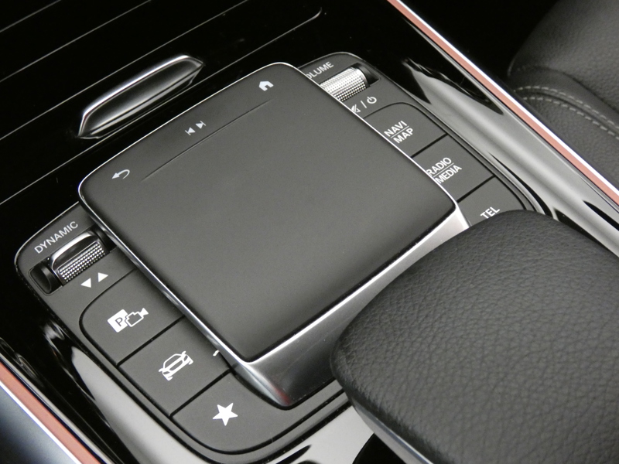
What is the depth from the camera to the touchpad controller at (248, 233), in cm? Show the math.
Opposite edges: (112, 157), (331, 376)
Physical span across the view ~ 10.2 cm
Span in pixels = sqrt((331 - 112)**2 + (376 - 157)**2) = 310 px
Focal length ~ 890 px
Depth = focal length * physical span / span in pixels = 890 * 10.2 / 310 = 29.3 cm
